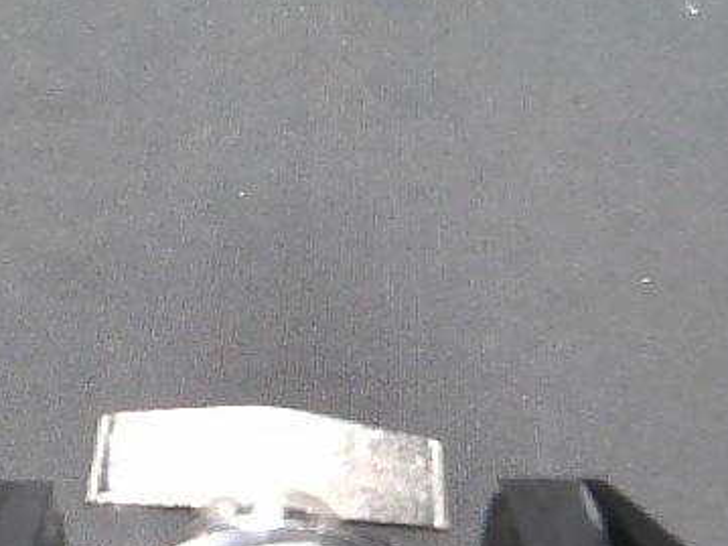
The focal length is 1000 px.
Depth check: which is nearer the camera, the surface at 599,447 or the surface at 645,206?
surface at 599,447
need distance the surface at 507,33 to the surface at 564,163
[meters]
0.122
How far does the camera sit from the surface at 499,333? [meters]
0.563
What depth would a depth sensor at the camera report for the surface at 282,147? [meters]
0.624
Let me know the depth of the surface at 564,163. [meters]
0.648
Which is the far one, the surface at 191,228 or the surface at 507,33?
surface at 507,33
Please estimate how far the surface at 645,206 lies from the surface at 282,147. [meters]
0.225
